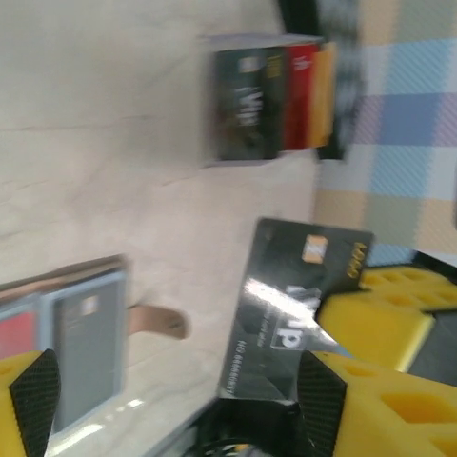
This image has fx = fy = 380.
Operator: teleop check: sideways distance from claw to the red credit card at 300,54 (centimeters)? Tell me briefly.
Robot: Looks like 10.8cm right.
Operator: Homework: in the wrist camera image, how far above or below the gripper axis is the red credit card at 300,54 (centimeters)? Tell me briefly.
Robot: About 6.8cm up.
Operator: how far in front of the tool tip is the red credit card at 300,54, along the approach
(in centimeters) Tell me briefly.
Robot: Close to 28.7cm.
